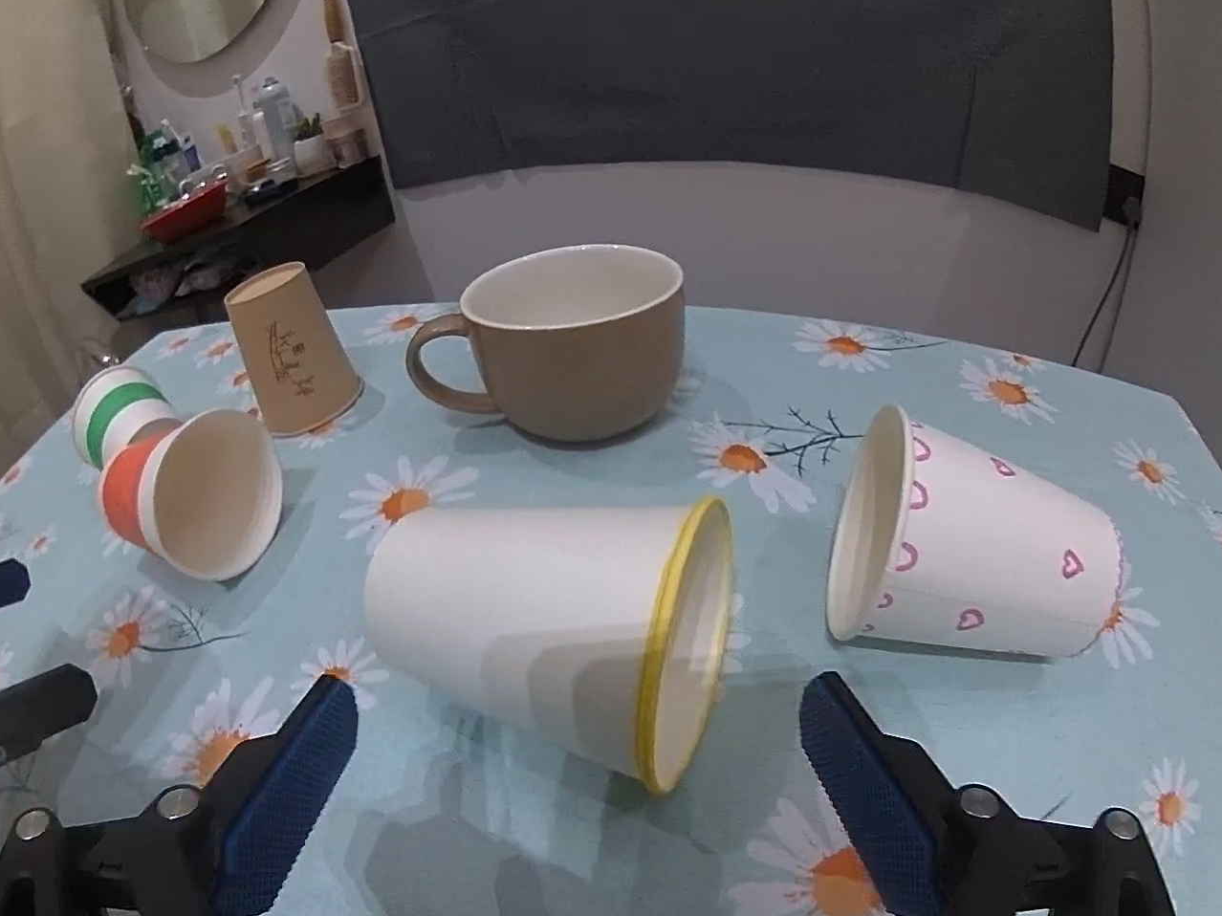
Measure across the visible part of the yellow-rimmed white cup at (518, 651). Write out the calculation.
Actual size ~ 10.1 cm
Opposite edges: (383, 657), (726, 644)
Apparent size = sqrt((726 - 383)**2 + (657 - 644)**2) = 343 px
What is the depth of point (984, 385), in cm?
27.1
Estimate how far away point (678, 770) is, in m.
0.139
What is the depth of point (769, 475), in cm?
23.7
